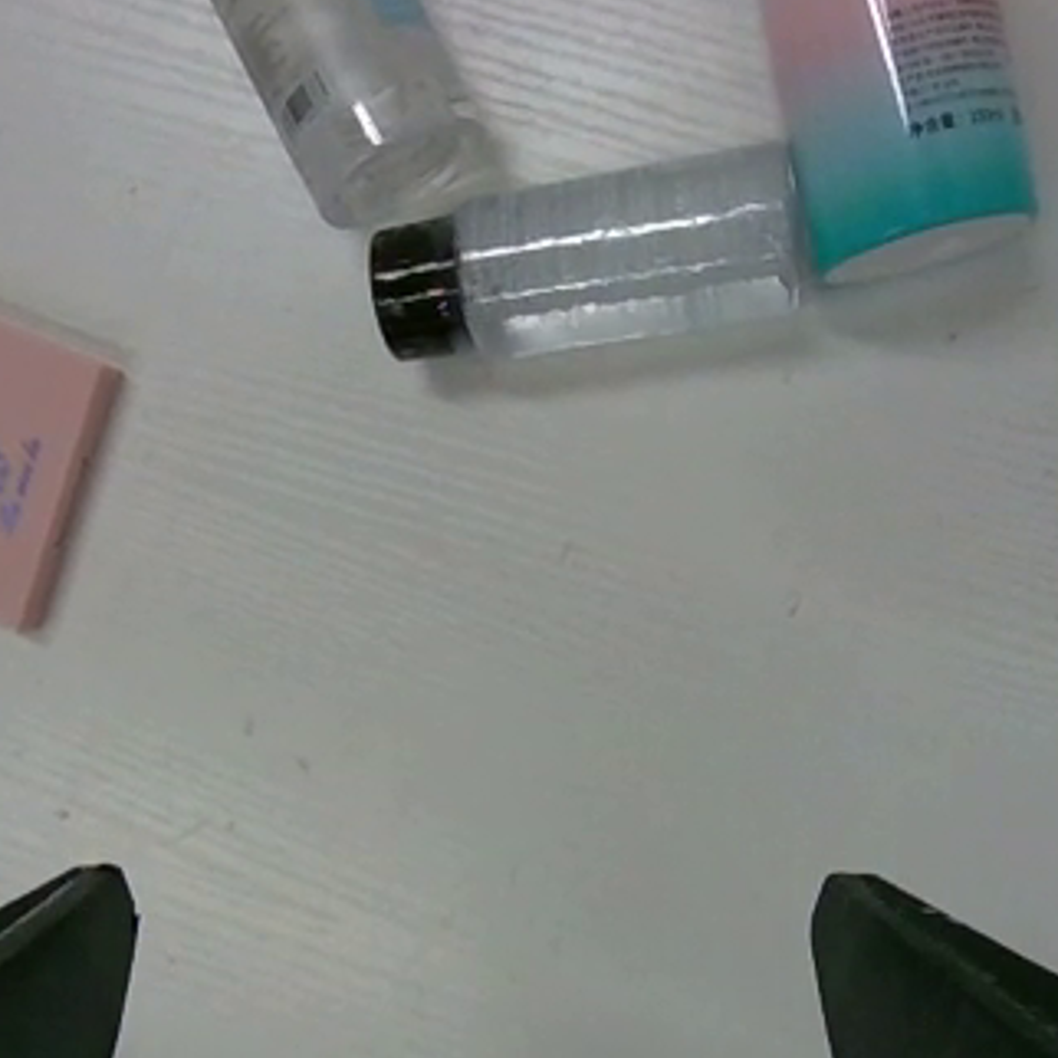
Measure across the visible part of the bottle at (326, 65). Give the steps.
Real size ≈ 3.8 cm
Opposite edges: (263, 97), (425, 16)
Size in pixels = sqrt((425 - 263)^2 + (97 - 16)^2) = 181 px
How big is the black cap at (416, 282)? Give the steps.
Real size ≈ 2.7 cm
Opposite edges: (409, 226), (426, 356)
Size in pixels = sqrt((426 - 409)^2 + (356 - 226)^2) = 131 px
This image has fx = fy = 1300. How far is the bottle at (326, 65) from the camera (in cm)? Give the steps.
Distance from the camera = focal length * real size / size in pixels = 1300 * 3.8 / 181 = 27.3 cm
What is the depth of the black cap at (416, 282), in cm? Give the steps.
Distance from the camera = focal length * real size / size in pixels = 1300 * 2.7 / 131 = 26.8 cm
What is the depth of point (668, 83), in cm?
28.8
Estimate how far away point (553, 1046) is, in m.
0.32
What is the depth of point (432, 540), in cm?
31.4
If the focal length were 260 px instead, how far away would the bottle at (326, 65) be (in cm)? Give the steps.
Distance from the camera = focal length * real size / size in pixels = 260 * 3.8 / 181 = 5.5 cm
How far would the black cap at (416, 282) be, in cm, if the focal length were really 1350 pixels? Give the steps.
Distance from the camera = focal length * real size / size in pixels = 1350 * 2.7 / 131 = 27.8 cm
